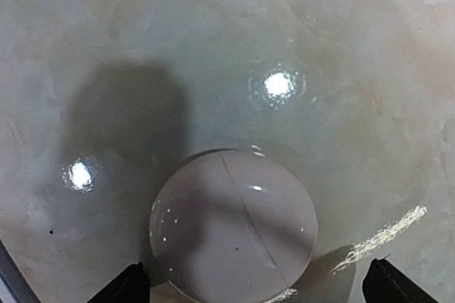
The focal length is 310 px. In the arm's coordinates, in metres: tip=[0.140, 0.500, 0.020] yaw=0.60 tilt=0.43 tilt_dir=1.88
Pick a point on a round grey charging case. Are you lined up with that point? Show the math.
Round grey charging case: pixel (233, 227)
Where the gripper would land: (258, 282)
Error right in the image: about -0.008 m
Error up in the image: about 0.022 m
Image right, in the arm's axes = (cos(yaw), sin(yaw)) = (cos(0.60), sin(0.60)) = (0.825, 0.565)
Image up, in the arm's axes = (-sin(yaw), cos(yaw)) = (-0.565, 0.825)
Move = error right * image right + error up * image up = -0.008 * (0.825, 0.565) + 0.022 * (-0.565, 0.825) = (-0.019, 0.014) m
Target = tip + move = (0.140, 0.500) + (-0.019, 0.014) = (0.121, 0.514) m
Length of the move = sqrt((-0.019)^2 + 0.014^2) = 0.024 m
Lined up (within 0.02 m)? 0.024 >= 0.02, so no
